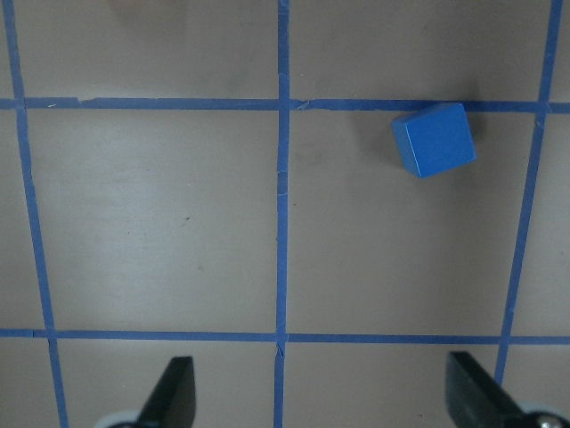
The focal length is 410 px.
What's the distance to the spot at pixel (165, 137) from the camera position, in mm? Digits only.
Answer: 391
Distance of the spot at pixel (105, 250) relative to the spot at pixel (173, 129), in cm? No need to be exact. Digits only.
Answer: 14
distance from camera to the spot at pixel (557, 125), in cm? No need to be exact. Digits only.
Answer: 38
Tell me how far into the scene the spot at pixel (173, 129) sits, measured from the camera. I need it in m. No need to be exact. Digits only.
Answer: 0.39
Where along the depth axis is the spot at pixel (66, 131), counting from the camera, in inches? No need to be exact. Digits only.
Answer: 15
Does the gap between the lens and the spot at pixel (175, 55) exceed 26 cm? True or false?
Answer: true
